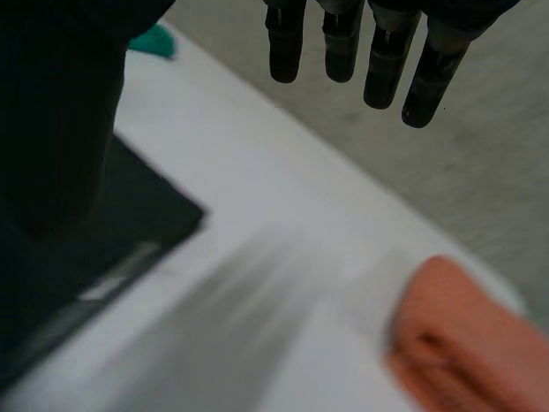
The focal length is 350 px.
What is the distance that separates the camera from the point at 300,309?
0.33 m

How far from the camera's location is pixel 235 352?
264 mm

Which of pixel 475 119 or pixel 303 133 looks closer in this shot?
pixel 475 119

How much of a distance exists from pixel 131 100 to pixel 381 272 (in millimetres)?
397

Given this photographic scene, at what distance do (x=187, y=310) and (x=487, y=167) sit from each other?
56.4 centimetres

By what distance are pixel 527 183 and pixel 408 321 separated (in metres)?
0.43

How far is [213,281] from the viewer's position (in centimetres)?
30.3

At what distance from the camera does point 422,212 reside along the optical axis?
0.67 meters

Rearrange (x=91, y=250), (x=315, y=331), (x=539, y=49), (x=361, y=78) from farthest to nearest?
(x=361, y=78), (x=539, y=49), (x=315, y=331), (x=91, y=250)

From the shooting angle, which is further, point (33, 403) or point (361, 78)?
point (361, 78)

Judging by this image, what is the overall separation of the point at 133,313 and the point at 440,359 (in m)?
0.25

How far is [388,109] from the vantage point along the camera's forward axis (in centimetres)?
64.2

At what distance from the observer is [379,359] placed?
33.2 centimetres

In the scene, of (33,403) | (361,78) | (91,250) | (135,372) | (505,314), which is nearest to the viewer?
(33,403)

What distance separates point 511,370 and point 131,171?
15.33 inches

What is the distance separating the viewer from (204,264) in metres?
0.31

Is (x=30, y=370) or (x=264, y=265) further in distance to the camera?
(x=264, y=265)

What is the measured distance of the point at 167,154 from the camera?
40.7 cm

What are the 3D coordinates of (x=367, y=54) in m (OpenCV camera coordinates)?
(0.168, -0.273, 0.624)

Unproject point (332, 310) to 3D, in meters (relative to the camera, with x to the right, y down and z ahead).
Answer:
(0.058, 0.105, 0.350)

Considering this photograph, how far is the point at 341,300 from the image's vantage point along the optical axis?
368mm

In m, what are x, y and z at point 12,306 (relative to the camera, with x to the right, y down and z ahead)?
(-0.163, 0.062, 0.213)

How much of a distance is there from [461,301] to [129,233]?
344 mm
